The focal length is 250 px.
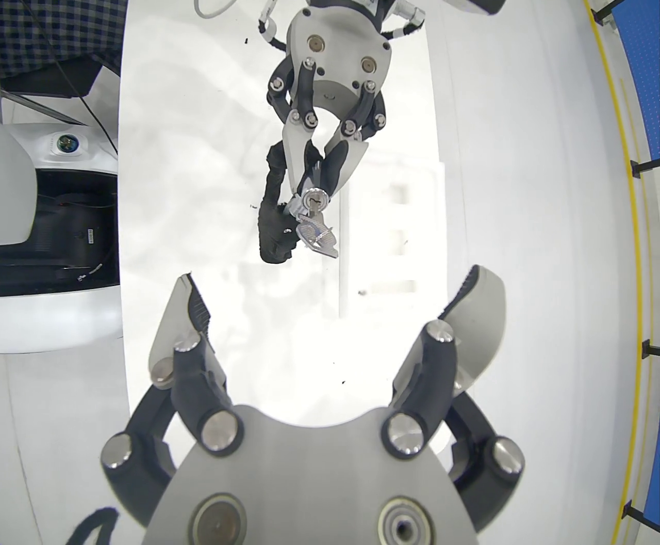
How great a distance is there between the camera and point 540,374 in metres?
1.38

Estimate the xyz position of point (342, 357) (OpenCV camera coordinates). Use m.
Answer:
(0.036, 0.180, 0.462)

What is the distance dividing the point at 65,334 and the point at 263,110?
27.11 inches

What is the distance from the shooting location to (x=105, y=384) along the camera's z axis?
0.86 m

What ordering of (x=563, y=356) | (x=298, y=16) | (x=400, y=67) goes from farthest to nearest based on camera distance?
1. (x=563, y=356)
2. (x=400, y=67)
3. (x=298, y=16)

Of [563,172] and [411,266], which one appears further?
[563,172]

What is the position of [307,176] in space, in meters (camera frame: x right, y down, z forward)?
(-0.012, -0.064, 0.183)

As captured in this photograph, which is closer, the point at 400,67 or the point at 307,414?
the point at 307,414

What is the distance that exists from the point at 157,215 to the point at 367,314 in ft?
1.26

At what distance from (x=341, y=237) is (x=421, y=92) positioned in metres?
0.37

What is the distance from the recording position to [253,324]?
1.386 feet

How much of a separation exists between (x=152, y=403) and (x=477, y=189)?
1565 mm

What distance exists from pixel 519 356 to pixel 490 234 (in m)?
0.73

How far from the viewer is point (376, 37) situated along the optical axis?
0.544ft

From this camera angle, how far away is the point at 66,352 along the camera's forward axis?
2.715 feet

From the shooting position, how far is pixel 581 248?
1.51m

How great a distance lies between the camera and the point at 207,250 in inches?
15.99

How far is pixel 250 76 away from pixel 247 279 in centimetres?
36.3

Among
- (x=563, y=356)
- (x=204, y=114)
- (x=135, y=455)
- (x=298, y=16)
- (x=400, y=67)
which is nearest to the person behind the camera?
(x=135, y=455)

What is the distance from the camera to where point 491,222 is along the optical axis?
1309 millimetres

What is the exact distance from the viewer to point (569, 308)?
4.801 ft

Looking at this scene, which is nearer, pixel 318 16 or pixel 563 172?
pixel 318 16

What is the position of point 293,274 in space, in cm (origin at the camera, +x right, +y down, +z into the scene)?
(-5.4, 2.1, 44.3)
